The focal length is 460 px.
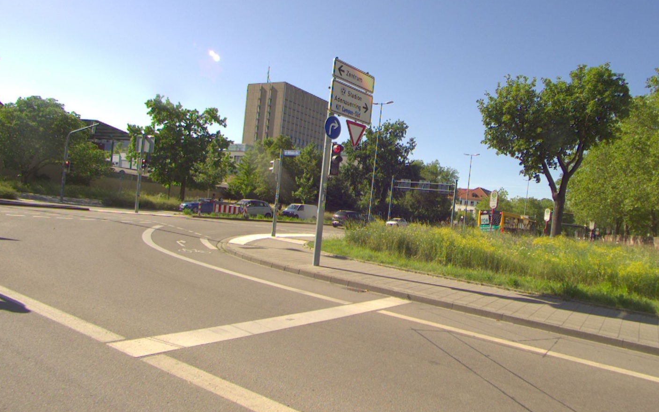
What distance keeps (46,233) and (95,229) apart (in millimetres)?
2481

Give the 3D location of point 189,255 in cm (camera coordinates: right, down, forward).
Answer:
(-368, 128, 1261)

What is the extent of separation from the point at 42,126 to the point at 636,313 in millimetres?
44409

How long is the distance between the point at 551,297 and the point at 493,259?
9.20 feet

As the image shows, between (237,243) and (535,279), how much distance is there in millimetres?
9963

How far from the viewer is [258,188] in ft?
232

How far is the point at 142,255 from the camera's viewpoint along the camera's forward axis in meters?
11.6

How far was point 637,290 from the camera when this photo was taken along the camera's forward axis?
35.8ft

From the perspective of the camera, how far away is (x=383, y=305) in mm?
8610

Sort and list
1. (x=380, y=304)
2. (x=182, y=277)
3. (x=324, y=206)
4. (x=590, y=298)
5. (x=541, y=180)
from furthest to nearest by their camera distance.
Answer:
(x=324, y=206) > (x=541, y=180) > (x=590, y=298) > (x=182, y=277) > (x=380, y=304)

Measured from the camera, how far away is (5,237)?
11652 millimetres

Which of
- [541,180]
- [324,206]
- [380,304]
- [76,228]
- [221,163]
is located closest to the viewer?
[380,304]

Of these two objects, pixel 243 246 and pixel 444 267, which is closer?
pixel 444 267

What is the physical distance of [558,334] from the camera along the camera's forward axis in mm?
7675

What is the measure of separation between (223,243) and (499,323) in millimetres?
10997

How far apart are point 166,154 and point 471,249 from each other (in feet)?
146

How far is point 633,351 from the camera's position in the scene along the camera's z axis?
699 centimetres

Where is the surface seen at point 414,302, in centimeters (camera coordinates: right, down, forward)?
(176, 192, 935)

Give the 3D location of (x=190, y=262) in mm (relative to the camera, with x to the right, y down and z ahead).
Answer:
(-3296, 1308, 11338)

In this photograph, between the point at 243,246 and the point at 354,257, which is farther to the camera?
the point at 243,246

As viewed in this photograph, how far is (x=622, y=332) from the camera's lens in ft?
25.4

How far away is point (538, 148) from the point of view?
24.6m

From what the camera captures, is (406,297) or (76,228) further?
(76,228)
